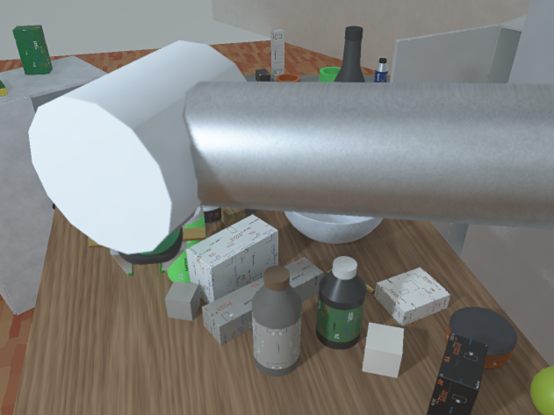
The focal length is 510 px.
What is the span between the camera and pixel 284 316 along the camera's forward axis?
0.589 m

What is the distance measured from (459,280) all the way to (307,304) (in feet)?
0.807

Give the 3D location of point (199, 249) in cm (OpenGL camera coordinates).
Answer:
(-11.1, -6.1, -73.1)

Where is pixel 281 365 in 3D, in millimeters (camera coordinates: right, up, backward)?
(6, -198, -634)

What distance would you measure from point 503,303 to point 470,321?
27.91 inches

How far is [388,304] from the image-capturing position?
0.735 metres

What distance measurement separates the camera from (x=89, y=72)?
1902 mm

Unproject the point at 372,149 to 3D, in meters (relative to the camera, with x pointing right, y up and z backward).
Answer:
(0.046, 0.028, -0.250)

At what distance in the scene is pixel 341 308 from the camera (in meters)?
0.639

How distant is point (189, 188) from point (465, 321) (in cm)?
53.0

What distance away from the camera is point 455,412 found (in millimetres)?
568

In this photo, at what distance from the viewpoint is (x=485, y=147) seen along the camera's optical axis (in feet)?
0.782

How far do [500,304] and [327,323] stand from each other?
837 millimetres

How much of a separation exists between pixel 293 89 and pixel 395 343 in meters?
0.453

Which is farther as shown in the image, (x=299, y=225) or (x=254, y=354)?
(x=299, y=225)

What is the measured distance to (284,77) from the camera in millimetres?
2131

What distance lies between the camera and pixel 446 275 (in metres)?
0.807

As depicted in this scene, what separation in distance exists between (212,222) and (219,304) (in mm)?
246

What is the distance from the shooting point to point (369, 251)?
0.858 metres
